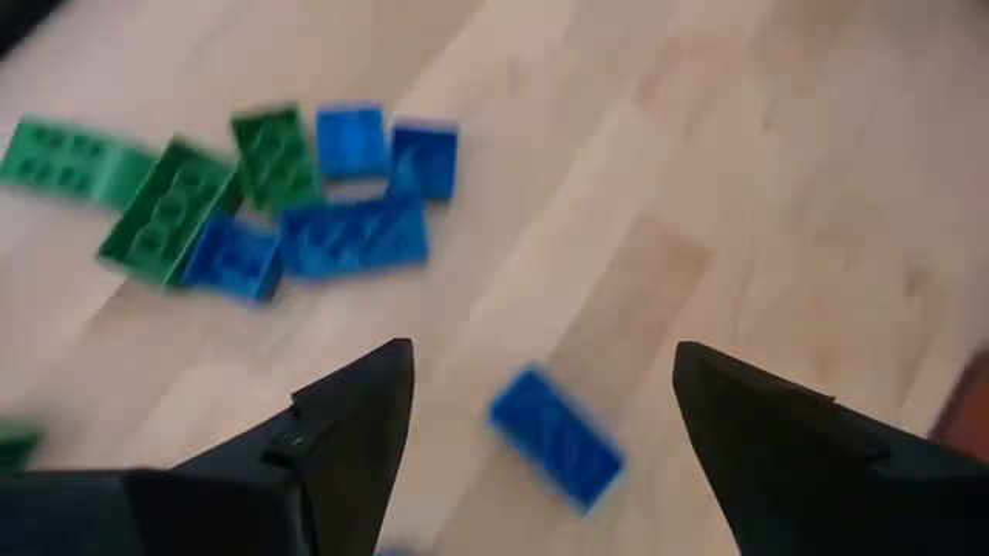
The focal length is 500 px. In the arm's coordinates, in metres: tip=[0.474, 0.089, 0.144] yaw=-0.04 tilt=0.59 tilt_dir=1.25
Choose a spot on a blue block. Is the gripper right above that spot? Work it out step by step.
Blue block: at (536, 417)
Spot straight below the gripper: (468, 381)
Offset right in the picture ≈ 0.031 m
Offset up in the picture ≈ -0.017 m
Picture right, in the arm's axes = (cos(yaw), sin(yaw)) = (cos(-0.04), sin(-0.04)) = (0.999, -0.040)
Picture up, in the arm's axes = (-sin(yaw), cos(yaw)) = (0.040, 0.999)
Move = offset right * picture right + offset up * picture up = 0.031 * (0.999, -0.040) + (-0.017) * (0.040, 0.999) = (0.030, -0.018) m
Target = tip + move = (0.474, 0.089) + (0.030, -0.018) = (0.504, 0.071) m
Distance to move = sqrt(0.030^2 + (-0.018)^2) = 0.035 m
Lined up (within 0.02 m)? 0.035 >= 0.02, so no
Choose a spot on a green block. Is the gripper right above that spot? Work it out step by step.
Green block: at (67, 161)
Spot straight below the gripper: (468, 381)
Offset right in the picture ≈ -0.180 m
Offset up in the picture ≈ 0.093 m
Picture right, in the arm's axes = (cos(yaw), sin(yaw)) = (cos(-0.04), sin(-0.04)) = (0.999, -0.040)
Picture up, in the arm's axes = (-sin(yaw), cos(yaw)) = (0.040, 0.999)
Move = offset right * picture right + offset up * picture up = -0.180 * (0.999, -0.040) + 0.093 * (0.040, 0.999) = (-0.176, 0.100) m
Target = tip + move = (0.474, 0.089) + (-0.176, 0.100) = (0.298, 0.189) m
Distance to move = sqrt((-0.176)^2 + 0.100^2) = 0.202 m
Lined up (within 0.02 m)? 0.202 >= 0.02, so no
